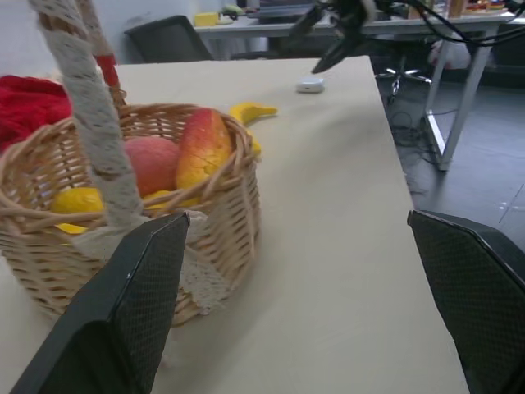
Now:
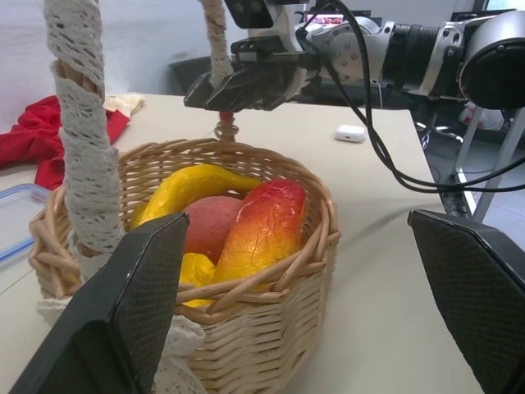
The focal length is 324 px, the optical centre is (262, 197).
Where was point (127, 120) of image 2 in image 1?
hidden
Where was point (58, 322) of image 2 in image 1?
on the gripper
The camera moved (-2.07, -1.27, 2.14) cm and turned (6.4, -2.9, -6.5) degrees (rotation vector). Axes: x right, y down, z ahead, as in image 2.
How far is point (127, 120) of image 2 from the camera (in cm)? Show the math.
In image 1: hidden, so can't triangulate
Depth by eye ≈ 70.0 cm
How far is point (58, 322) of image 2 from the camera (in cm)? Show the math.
In image 1: it moves with the camera, so can't triangulate
Depth by eye ≈ 5.7 cm
